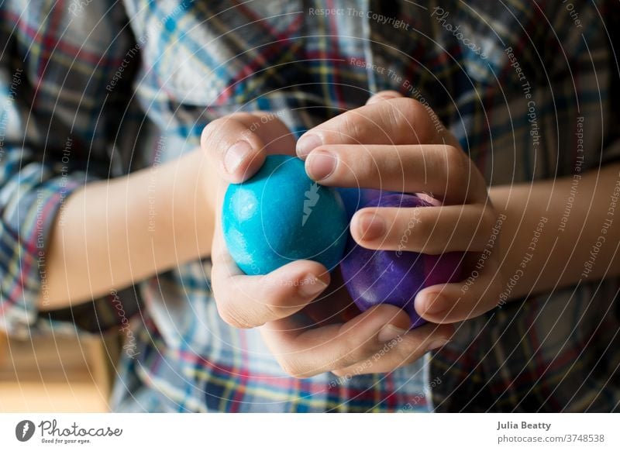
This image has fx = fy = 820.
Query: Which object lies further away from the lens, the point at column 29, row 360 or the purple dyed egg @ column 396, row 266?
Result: the point at column 29, row 360
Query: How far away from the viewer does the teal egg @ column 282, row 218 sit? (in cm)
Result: 28.6 centimetres
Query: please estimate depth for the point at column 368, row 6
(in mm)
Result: 359 millimetres
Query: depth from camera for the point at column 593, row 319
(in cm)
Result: 39.9 centimetres
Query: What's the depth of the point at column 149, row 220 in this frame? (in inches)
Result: 15.0 inches
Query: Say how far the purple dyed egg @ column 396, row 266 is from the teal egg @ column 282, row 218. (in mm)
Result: 48 millimetres
